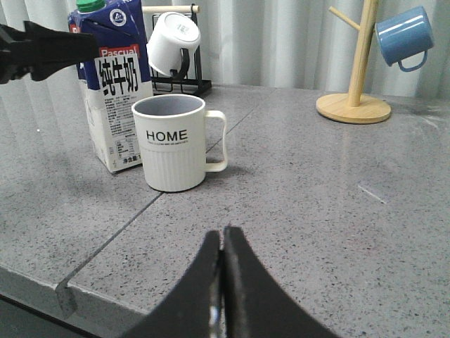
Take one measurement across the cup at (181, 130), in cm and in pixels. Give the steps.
True size ≈ 11.4 cm
Endpoints: (175, 94), (192, 187)
Size in pixels = √((192 − 175)² + (187 − 94)²) = 95 px
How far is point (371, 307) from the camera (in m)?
0.260
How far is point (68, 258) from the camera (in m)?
0.316
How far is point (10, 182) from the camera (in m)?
0.443
